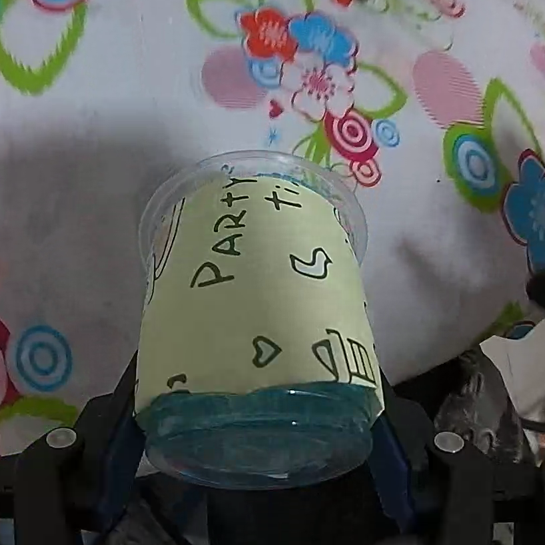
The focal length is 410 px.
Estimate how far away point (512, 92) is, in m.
0.235
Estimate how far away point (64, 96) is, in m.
0.175
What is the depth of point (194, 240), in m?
0.096
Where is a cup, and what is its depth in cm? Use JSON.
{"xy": [259, 366], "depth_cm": 7.3}
